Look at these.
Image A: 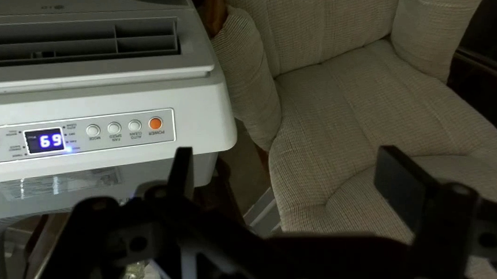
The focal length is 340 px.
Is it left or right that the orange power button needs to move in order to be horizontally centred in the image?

right

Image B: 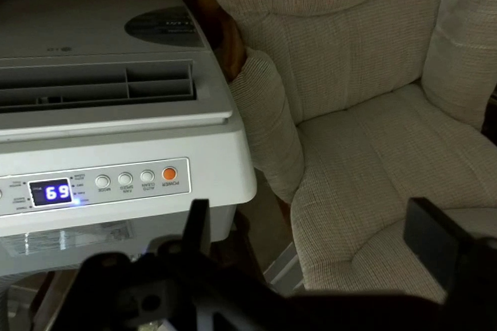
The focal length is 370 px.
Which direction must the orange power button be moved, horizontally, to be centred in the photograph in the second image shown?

right

